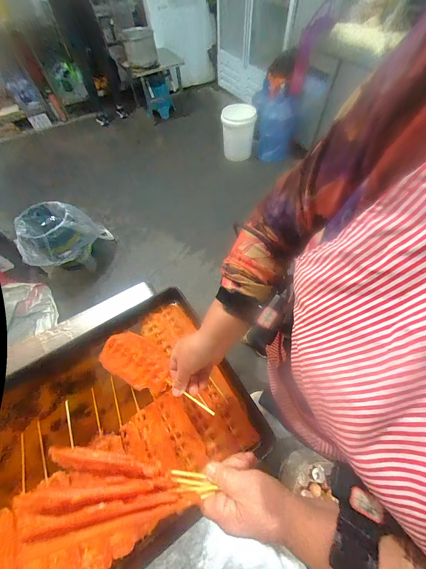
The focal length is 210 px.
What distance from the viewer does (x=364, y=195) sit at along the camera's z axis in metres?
0.17

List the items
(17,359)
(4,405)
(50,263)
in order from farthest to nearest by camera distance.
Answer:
(50,263)
(17,359)
(4,405)

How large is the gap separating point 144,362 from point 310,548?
0.31 metres

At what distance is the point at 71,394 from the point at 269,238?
0.53 meters

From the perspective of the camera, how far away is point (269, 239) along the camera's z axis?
0.977ft

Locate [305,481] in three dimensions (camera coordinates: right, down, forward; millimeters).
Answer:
(349, 745, 768)

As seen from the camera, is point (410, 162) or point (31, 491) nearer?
point (410, 162)

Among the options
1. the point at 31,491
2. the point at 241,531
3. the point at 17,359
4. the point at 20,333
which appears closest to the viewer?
the point at 241,531

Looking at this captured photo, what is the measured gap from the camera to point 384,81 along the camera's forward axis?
156mm

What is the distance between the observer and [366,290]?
0.556 ft

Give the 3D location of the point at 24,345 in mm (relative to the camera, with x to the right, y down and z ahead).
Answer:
(-467, 152, 531)

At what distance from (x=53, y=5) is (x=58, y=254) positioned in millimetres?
1668

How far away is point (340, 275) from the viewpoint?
18.6 cm

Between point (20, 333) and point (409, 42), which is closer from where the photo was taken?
point (409, 42)

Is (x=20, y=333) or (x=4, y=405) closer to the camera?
(x=4, y=405)

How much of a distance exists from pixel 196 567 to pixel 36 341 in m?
0.56

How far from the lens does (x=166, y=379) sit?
1.176 feet

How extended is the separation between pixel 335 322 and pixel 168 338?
391 millimetres

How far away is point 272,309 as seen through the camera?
300 millimetres

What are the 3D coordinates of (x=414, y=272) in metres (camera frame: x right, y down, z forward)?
(0.139, -0.008, 0.142)

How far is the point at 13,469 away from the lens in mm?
401

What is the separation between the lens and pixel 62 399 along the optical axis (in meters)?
0.46

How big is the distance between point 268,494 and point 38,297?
1.31 m
